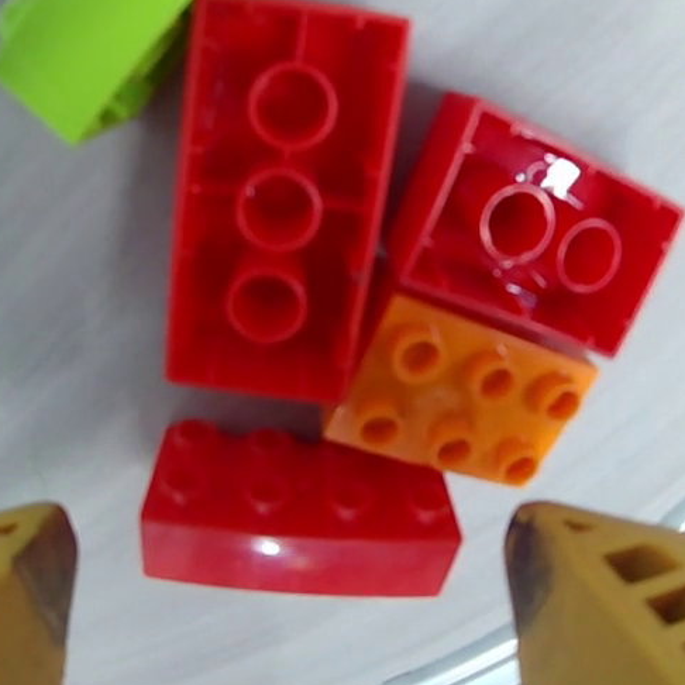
Is the short red brick at pixel x=534, y=219 or the orange brick at pixel x=460, y=389 located closer to the gripper's fingertips?
the orange brick

Along the horizontal axis of the image, is the orange brick at pixel x=460, y=389 left or right of the long red brick at pixel x=286, y=193?
right

To reach the long red brick at pixel x=286, y=193 in this image, which way should the orange brick at pixel x=460, y=389 go vertically?
up

Moving forward 4 cm, would the gripper's fingertips go farther than the long red brick at pixel x=286, y=193? True or false?
true

